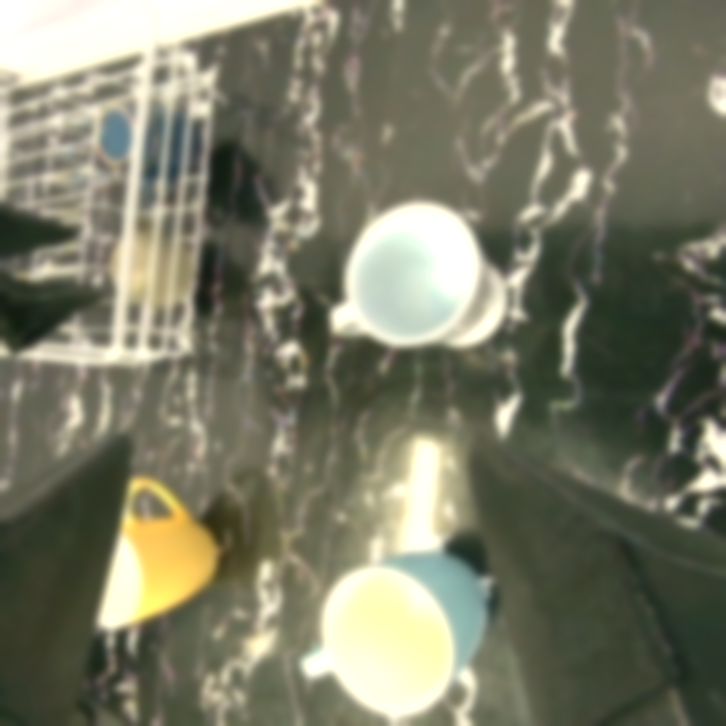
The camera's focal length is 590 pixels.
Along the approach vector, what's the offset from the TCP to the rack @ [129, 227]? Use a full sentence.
Counting only the direction the gripper points, the rack @ [129, 227] is ahead of the jaw tips by 12.4 inches.
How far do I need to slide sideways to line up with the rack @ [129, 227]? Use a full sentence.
Centering the tool tip on the rack @ [129, 227] calls for a sideways translation of 5.5 inches left.
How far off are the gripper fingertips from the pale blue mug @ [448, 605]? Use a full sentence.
The distance from the fingertips to the pale blue mug @ [448, 605] is 9.0 inches.
